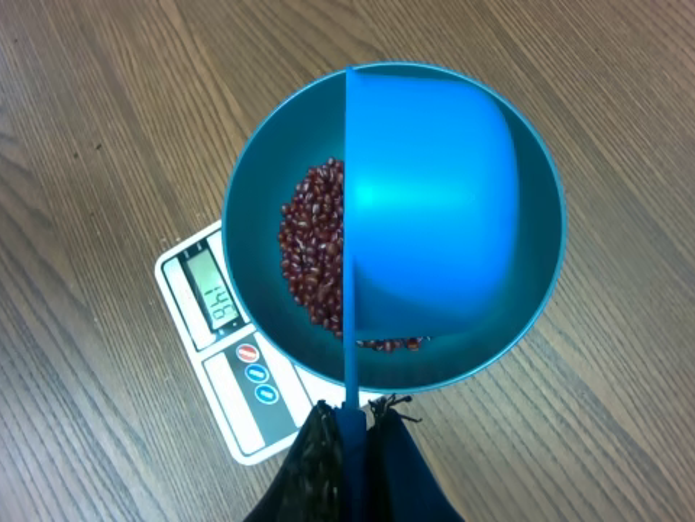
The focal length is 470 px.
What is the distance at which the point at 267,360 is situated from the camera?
30.3 cm

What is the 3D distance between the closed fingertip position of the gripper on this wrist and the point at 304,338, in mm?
160

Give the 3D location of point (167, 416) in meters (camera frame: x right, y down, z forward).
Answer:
(-0.121, 0.105, 0.321)

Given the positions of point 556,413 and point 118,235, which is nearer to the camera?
point 556,413

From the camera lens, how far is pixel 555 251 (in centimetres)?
21.7

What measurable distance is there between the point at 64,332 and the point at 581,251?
369 mm

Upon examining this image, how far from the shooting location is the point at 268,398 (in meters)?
0.299

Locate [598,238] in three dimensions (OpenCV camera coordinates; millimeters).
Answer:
(175, -16, 317)

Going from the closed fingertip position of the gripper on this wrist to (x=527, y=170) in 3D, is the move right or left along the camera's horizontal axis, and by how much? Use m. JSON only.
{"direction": "right", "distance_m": 0.090}

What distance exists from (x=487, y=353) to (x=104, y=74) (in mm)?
366

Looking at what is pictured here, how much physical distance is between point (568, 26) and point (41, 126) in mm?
422

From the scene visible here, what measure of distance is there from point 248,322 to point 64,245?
0.162 metres

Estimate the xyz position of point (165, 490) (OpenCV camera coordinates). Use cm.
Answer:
(-11.8, 15.0, 31.1)

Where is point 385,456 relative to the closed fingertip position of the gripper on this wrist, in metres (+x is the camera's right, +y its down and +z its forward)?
(0.002, -0.005, -0.025)

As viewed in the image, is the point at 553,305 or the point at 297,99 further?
the point at 553,305

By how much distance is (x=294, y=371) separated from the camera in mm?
298

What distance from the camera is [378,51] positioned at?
0.365 metres

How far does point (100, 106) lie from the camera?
1.243 ft

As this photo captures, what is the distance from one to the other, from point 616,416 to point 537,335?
0.227 feet

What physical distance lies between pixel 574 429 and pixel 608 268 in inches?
4.31

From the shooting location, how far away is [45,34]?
15.72 inches

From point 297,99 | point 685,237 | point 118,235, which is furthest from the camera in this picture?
point 118,235

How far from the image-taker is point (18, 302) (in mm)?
350

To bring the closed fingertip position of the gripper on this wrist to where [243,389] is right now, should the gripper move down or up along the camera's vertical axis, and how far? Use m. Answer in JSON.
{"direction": "down", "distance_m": 0.048}

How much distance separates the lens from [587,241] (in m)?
0.317

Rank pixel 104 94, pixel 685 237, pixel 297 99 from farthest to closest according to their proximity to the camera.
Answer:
pixel 104 94
pixel 685 237
pixel 297 99

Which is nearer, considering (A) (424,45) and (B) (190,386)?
(B) (190,386)
